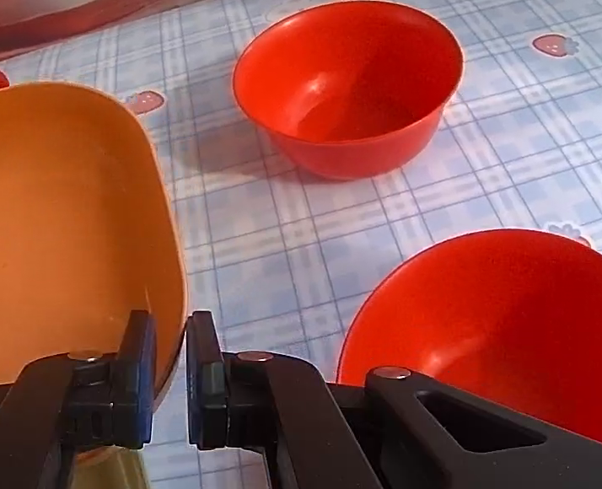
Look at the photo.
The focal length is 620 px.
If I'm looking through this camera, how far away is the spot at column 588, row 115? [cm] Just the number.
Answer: 32.2
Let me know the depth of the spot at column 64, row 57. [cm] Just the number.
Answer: 44.8
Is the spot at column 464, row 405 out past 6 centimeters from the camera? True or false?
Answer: true
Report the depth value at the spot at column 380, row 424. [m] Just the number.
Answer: 0.087
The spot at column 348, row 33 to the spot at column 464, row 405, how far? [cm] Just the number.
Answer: 29.2
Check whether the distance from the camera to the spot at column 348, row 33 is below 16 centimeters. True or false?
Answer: false
